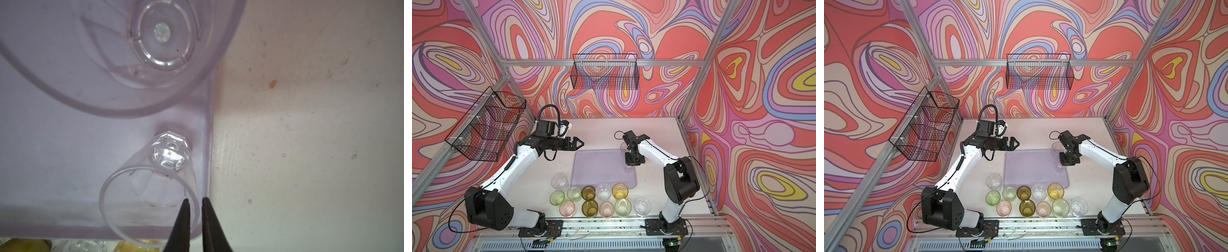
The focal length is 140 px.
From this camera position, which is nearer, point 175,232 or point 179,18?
point 175,232

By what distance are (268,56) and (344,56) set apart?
6.7 centimetres

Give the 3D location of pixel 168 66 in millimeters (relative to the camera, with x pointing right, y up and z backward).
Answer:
(-23, 50, -128)

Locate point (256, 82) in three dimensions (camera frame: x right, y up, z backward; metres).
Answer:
(0.059, 0.038, -0.133)

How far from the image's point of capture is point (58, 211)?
190 mm

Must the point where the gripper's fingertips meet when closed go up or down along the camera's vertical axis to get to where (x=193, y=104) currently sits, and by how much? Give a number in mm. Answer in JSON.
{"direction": "up", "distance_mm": 70}

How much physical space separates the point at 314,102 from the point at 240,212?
150 mm

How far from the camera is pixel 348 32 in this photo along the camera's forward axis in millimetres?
119

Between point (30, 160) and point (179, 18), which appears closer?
point (179, 18)

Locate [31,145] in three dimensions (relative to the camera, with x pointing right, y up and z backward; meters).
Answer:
(-0.181, -0.021, -0.157)

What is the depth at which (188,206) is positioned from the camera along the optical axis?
84 mm

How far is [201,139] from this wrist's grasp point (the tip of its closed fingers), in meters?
0.068

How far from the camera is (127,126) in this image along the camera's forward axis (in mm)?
147

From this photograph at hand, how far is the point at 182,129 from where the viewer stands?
147 millimetres

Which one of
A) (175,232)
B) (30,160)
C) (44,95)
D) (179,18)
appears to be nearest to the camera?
(175,232)

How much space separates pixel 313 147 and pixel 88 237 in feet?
0.997

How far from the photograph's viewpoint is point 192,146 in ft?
0.505

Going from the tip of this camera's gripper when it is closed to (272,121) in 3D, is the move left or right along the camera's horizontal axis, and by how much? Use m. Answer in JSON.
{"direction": "right", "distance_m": 0.083}

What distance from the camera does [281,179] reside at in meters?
0.168

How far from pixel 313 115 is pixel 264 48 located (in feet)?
0.269

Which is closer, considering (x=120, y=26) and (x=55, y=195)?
(x=120, y=26)

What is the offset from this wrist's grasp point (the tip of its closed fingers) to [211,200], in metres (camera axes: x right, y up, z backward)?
(0.024, -0.040, -0.087)

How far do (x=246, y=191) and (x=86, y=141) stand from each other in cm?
19.2

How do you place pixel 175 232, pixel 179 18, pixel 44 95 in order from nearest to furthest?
pixel 175 232 → pixel 179 18 → pixel 44 95

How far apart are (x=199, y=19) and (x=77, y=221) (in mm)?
276

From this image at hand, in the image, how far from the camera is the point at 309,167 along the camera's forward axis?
0.162m

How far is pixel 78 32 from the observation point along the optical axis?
0.120 m
